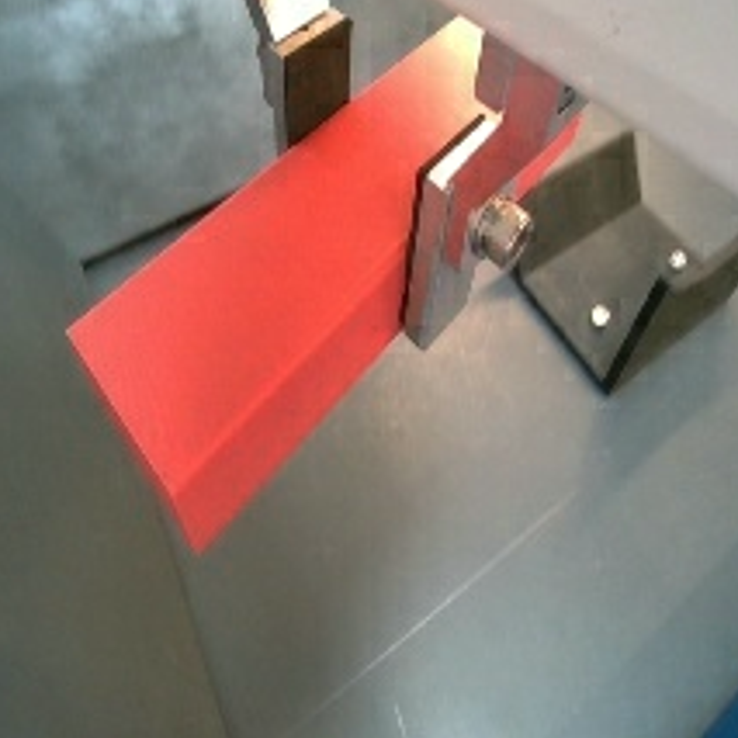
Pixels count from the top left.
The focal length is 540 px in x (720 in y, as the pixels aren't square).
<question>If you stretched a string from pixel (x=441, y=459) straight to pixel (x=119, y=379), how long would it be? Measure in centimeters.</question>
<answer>Straight line: 22.0 centimeters.</answer>
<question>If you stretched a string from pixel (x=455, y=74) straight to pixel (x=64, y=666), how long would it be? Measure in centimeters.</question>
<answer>Straight line: 20.0 centimeters.</answer>
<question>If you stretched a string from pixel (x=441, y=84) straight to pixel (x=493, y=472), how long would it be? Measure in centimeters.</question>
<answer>Straight line: 18.4 centimeters.</answer>
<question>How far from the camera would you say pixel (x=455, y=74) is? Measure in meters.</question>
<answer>The camera is 0.164 meters from pixel (x=455, y=74).</answer>
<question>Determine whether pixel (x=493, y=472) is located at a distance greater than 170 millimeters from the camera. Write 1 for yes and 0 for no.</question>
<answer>1</answer>
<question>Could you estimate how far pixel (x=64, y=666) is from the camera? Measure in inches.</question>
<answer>Maybe 7.3 inches.</answer>
